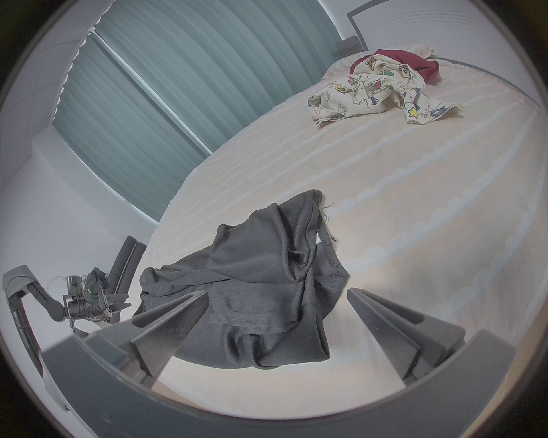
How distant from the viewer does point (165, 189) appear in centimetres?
176.0

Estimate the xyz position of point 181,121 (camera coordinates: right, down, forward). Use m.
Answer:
(-0.948, -1.011, 1.197)

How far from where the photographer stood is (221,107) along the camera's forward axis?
1181mm

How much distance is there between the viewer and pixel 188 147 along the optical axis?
55.84 inches

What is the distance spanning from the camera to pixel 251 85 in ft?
3.538

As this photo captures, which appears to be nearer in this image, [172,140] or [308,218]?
[308,218]

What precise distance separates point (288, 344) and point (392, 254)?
0.128m

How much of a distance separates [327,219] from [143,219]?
106.79 inches

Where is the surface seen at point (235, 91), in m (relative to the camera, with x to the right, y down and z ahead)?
(-0.364, -1.197, 1.093)

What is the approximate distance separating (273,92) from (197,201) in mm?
1306

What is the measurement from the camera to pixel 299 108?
23.41 inches

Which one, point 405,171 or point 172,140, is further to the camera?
point 172,140

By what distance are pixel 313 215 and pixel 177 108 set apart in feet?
5.777

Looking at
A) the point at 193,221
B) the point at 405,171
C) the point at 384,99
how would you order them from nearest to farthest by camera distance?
the point at 405,171 → the point at 384,99 → the point at 193,221

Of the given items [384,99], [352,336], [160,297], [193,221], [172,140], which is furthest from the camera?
[172,140]

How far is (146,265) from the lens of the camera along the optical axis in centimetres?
55.9

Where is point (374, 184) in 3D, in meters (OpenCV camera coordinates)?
(0.134, -0.046, 0.172)

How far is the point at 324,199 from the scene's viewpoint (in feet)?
0.678

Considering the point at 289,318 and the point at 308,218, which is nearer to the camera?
the point at 289,318

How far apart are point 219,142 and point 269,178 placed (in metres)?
1.452

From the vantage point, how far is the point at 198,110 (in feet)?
3.819

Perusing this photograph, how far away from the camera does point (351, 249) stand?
14.6 centimetres

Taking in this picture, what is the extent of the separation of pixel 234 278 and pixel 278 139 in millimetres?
440
